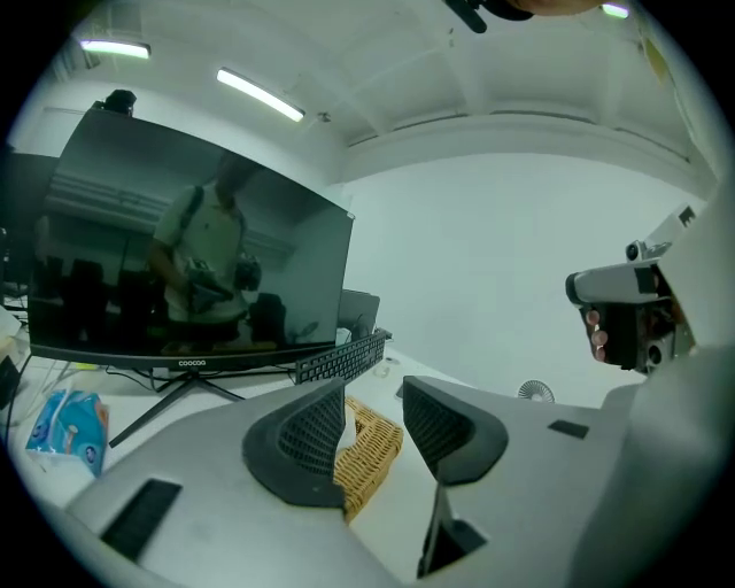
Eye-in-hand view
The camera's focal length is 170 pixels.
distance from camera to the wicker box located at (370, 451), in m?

About 0.169 m

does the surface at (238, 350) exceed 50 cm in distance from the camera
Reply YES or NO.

NO

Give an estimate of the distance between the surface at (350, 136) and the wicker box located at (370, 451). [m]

About 3.936 m

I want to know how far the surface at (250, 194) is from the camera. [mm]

About 238 mm

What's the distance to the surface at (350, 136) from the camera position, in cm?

About 255.1 cm

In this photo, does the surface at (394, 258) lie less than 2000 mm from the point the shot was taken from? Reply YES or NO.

YES

